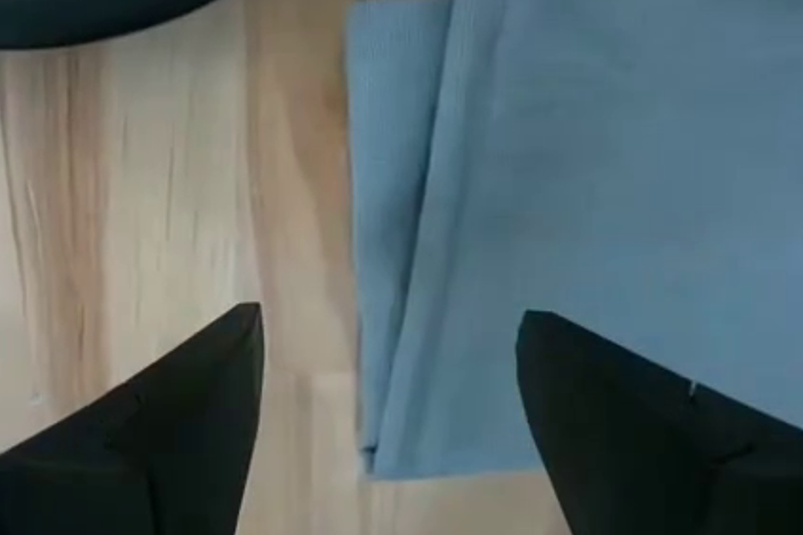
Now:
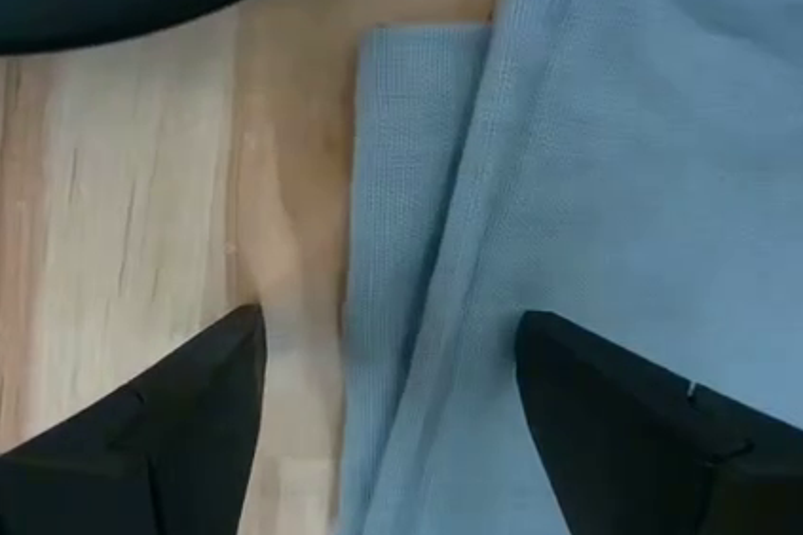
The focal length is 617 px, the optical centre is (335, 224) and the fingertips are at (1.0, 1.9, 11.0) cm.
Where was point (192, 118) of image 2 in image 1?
[215, 85]
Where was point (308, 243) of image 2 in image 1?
[319, 186]
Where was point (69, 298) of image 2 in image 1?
[128, 241]
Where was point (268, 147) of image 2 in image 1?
[280, 107]
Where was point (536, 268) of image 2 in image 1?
[514, 203]
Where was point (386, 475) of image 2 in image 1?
[395, 389]
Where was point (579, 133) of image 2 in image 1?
[540, 84]
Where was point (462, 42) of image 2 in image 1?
[434, 7]
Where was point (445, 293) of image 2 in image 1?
[433, 225]
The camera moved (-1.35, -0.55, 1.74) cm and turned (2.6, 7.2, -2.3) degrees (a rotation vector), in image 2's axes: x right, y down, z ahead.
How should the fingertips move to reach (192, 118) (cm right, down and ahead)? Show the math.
Match in image 1: (215, 85)
Lens distortion: small
With the camera's turn undone = (215, 85) rotated by (-2.6, -7.2, 2.3) degrees = (139, 104)
Disparity in x = 139 - 192 = -53 px
Pixels from centre = 139 - 335 = -196 px
Depth = (focal length · move right - pixels from centre · move ahead) / disparity = (617 · (-1.35) - (-196) · 1.74) / (-53) = (-832.95 - (-341.04)) / (-53) = -491.91 / (-53) = 9.3 cm
Right of the camera = (x - centre x) · depth / focal length = (192 - 335) · 9.3 / 617 = -2.2 cm
Down from the camera = (y - centre y) · depth / focal length = (118 - 224) · 9.3 / 617 = -1.6 cm
From the fingertips = (right, down, depth) - fingertips = (-2.2, -1.6, 9.3) - (1.0, 1.9, 11.0) = (-3.2, -3.5, -1.7) cm
Would the fingertips close on that exact spot? no
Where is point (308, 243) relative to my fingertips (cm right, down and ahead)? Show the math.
Match in image 1: (319, 186)
Lens distortion: small
With the camera's turn undone = (319, 186) rotated by (-2.6, -7.2, 2.3) degrees = (242, 212)
Disparity in x = 242 - 308 = -66 px
Pixels from centre = 242 - 335 = -93 px
Depth = (focal length · move right - pixels from centre · move ahead) / disparity = (617 · (-1.35) - (-93) · 1.74) / (-66) = (-832.95 - (-161.82)) / (-66) = -671.13 / (-66) = 10.2 cm
Right of the camera = (x - centre x) · depth / focal length = (308 - 335) · 10.2 / 617 = -0.4 cm
Down from the camera = (y - centre y) · depth / focal length = (243 - 224) · 10.2 / 617 = 0.3 cm
From the fingertips = (right, down, depth) - fingertips = (-0.4, 0.3, 10.2) - (1.0, 1.9, 11.0) = (-1.4, -1.6, -0.8) cm
Would the fingertips close on that exact spot? maybe
